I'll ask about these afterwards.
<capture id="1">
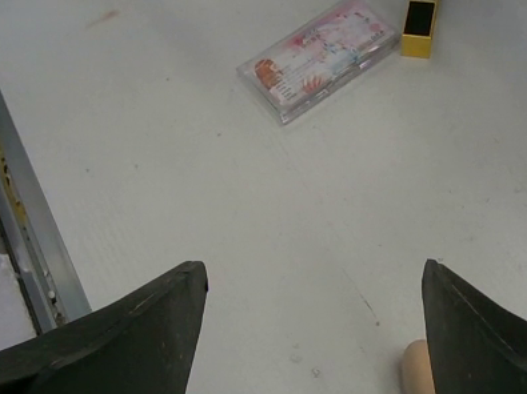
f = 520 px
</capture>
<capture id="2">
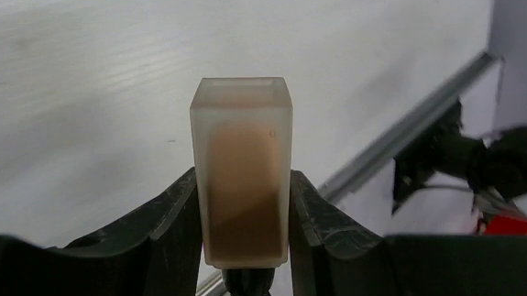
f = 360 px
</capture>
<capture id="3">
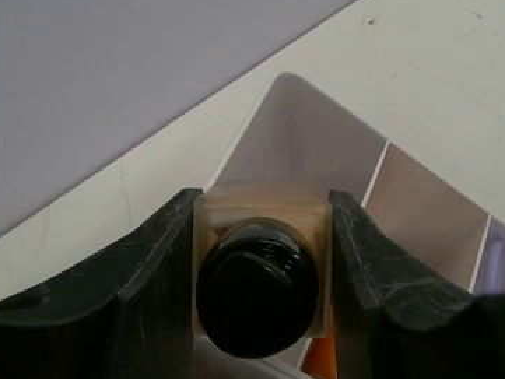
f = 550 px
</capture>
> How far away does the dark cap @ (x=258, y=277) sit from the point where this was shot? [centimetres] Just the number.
11.2
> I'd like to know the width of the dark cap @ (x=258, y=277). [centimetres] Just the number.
2.6
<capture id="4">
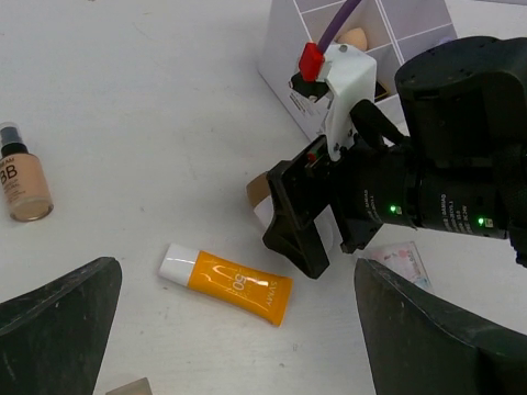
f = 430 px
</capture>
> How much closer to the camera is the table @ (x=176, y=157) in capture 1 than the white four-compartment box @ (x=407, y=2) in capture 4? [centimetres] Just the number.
9.7
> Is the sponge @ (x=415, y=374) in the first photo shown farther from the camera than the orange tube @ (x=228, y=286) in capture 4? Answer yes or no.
no
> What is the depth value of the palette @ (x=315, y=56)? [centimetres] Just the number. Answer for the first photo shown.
40.0
